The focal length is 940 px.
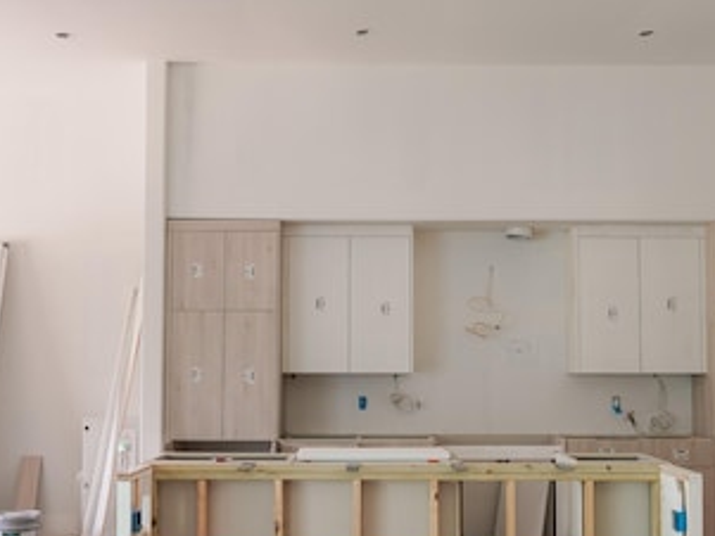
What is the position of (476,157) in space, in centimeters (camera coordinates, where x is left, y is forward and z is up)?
(-85, 674, 79)

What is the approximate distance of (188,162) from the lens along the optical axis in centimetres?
671

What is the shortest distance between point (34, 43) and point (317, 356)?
287 cm

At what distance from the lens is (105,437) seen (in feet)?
22.1

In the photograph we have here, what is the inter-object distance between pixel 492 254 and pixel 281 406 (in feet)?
6.54

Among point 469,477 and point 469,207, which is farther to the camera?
point 469,207

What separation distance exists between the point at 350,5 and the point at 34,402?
3.76m

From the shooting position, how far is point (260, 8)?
5704 mm

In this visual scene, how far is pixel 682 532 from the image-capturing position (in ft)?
14.3

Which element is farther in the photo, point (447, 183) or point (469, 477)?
point (447, 183)

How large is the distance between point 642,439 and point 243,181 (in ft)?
10.9

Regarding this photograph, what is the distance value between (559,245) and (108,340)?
3.51 metres

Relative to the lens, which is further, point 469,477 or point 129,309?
point 129,309

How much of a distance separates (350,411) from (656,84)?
3.29m

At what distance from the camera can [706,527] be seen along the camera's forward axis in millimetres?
6301

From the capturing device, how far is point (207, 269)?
6.60 m

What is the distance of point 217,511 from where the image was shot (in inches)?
187

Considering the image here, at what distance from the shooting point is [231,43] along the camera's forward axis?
6.35 m

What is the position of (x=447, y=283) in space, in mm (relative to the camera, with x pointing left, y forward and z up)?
(-697, 7193, -123)

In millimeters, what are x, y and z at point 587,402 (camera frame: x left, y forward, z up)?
(-1755, 7058, -1024)

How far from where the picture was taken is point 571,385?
7077 millimetres
